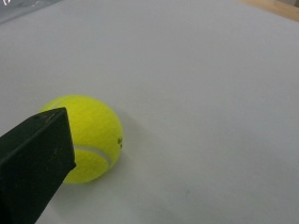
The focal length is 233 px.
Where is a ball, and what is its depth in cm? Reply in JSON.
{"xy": [89, 138], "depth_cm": 15.0}
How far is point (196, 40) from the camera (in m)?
0.327
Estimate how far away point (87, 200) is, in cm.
18.1
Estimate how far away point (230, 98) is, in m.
0.255
